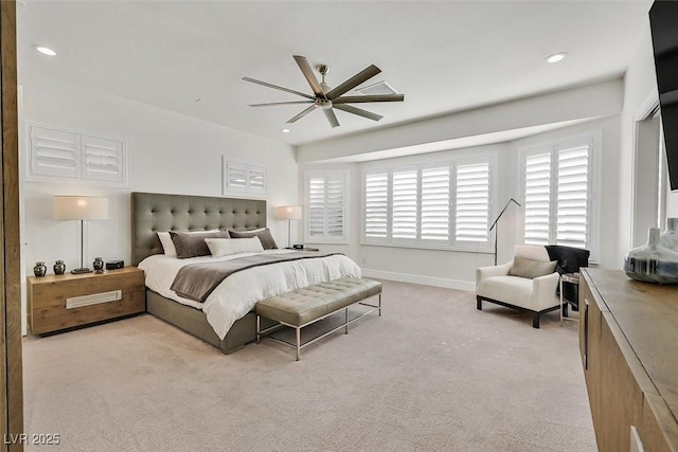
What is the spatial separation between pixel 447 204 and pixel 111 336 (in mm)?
4823

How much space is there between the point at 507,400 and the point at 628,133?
9.50ft

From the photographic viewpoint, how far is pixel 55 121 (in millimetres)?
3434

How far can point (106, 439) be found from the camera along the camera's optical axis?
1665 mm

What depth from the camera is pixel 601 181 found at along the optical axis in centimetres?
362

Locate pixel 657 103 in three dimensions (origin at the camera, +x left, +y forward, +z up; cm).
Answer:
(-243, 237, 94)

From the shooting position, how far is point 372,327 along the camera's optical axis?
11.0 ft

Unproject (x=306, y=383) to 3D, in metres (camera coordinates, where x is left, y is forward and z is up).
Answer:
(0.23, 2.23, -1.13)

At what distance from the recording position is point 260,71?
3166mm

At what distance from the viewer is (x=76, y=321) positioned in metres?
3.22

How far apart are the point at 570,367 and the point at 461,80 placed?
9.49 ft

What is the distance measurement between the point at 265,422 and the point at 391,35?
293cm

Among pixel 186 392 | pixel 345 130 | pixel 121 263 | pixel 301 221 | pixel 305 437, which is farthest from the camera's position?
pixel 301 221

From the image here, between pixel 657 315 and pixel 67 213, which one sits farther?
pixel 67 213

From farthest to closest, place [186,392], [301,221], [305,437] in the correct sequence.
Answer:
[301,221] > [186,392] > [305,437]

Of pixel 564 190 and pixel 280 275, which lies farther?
pixel 564 190

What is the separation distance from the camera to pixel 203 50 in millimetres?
2787

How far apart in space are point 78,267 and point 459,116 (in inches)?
205

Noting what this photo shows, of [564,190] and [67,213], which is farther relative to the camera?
[564,190]

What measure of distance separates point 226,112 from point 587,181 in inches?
187

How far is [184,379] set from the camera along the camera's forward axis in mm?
2281

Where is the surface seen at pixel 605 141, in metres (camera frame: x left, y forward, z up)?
(-3.06, 3.57, 0.97)

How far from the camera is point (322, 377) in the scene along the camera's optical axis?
2322 mm
